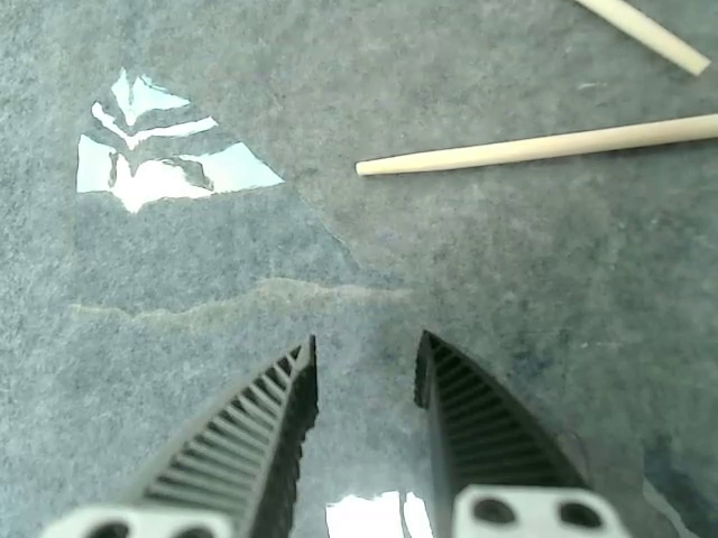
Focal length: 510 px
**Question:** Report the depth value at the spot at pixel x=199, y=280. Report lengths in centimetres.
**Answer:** 17.1cm.

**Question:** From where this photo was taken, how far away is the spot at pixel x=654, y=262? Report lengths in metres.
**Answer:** 0.130m.

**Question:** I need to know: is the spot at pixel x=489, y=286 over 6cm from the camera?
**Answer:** Yes.

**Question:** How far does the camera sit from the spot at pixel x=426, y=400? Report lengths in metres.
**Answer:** 0.110m.

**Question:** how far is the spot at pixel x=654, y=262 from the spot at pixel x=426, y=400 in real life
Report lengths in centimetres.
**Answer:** 7.1cm.

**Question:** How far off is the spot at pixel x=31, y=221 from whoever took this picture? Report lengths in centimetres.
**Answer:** 20.0cm.

